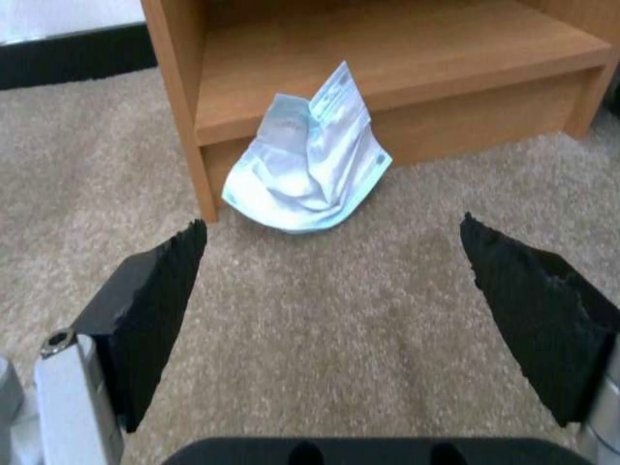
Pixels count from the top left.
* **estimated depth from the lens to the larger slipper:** no larger slipper visible
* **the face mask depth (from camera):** 269 mm
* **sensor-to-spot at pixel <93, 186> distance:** 342 mm
